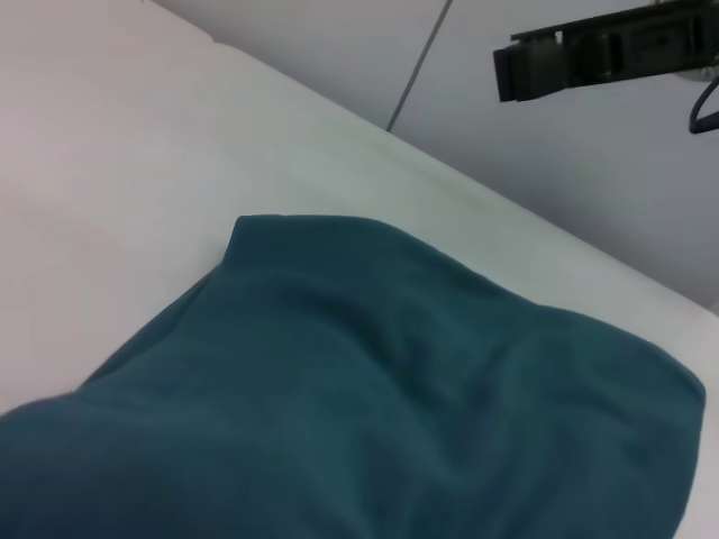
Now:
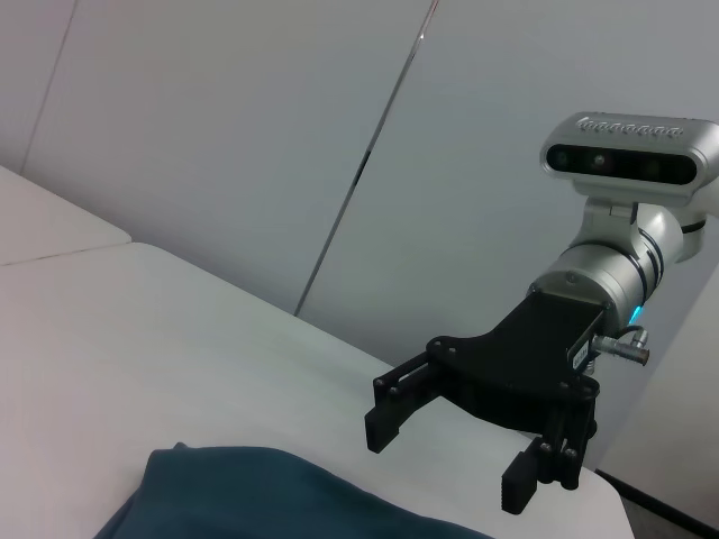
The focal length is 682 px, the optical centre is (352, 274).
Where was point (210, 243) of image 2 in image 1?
[297, 50]
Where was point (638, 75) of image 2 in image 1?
out of view
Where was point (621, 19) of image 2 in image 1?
out of view
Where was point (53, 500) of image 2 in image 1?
[135, 256]
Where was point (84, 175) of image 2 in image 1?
out of view
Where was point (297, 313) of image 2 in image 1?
[388, 131]
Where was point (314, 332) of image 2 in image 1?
[406, 149]
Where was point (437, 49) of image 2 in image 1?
out of view
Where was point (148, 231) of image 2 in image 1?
[232, 36]
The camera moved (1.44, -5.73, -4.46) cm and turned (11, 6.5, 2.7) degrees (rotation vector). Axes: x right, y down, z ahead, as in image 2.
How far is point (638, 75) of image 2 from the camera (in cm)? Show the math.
Match in image 1: out of view, so can't triangulate
Depth ≈ 68.6 cm
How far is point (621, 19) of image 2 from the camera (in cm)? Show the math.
Match in image 1: out of view, so can't triangulate
Depth ≈ 68.0 cm
